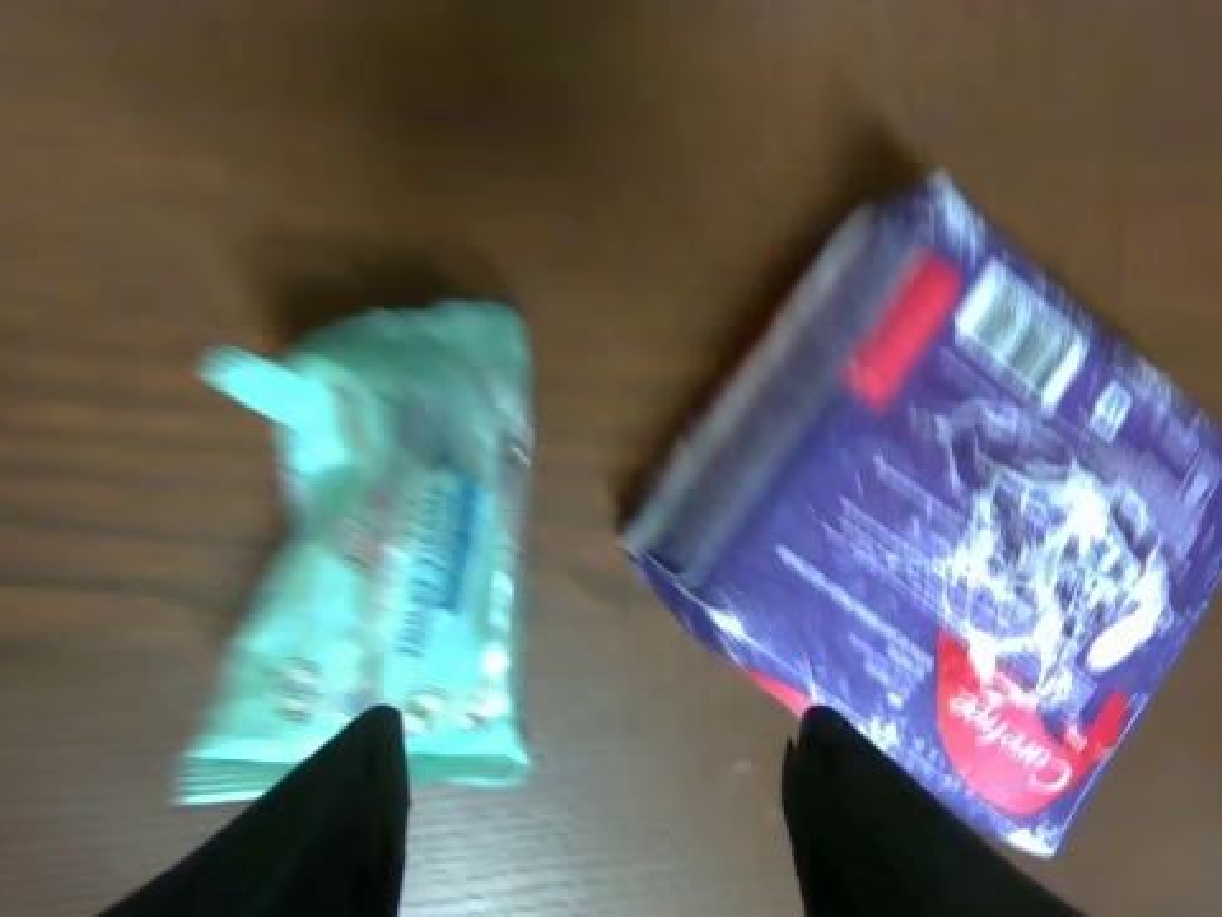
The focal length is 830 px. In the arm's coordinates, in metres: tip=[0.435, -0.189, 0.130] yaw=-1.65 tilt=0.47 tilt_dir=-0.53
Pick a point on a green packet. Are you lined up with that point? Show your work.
Green packet: at (380, 625)
Spot straight below the gripper: (494, 585)
Gap right in the image ≈ -0.027 m
Gap up in the image ≈ -0.007 m
Image right, in the arm's axes = (cos(yaw), sin(yaw)) = (cos(-1.65), sin(-1.65)) = (-0.079, -0.997)
Image up, in the arm's axes = (-sin(yaw), cos(yaw)) = (0.997, -0.079)
Move = gap right · image right + gap up · image up = -0.027 · (-0.079, -0.997) + (-0.007) · (0.997, -0.079) = (-0.005, 0.027) m
Target = tip + move = (0.435, -0.189) + (-0.005, 0.027) = (0.430, -0.162) m
Distance to move = √((-0.005)² + 0.027²) = 0.027 m
Lined up (within 0.02 m)? 0.027 ≥ 0.02, so no
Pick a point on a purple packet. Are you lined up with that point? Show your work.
Purple packet: at (953, 508)
Spot straight below the gripper: (494, 585)
Gap right in the image ≈ 0.100 m
Gap up in the image ≈ 0.021 m
Image right, in the arm's axes = (cos(yaw), sin(yaw)) = (cos(-1.65), sin(-1.65)) = (-0.079, -0.997)
Image up, in the arm's axes = (-sin(yaw), cos(yaw)) = (0.997, -0.079)
Move = gap right · image right + gap up · image up = 0.100 · (-0.079, -0.997) + 0.021 · (0.997, -0.079) = (0.013, -0.101) m
Target = tip + move = (0.435, -0.189) + (0.013, -0.101) = (0.448, -0.290) m
Distance to move = √(0.013² + (-0.101)²) = 0.102 m
Lined up (within 0.02 m)? 0.102 ≥ 0.02, so no
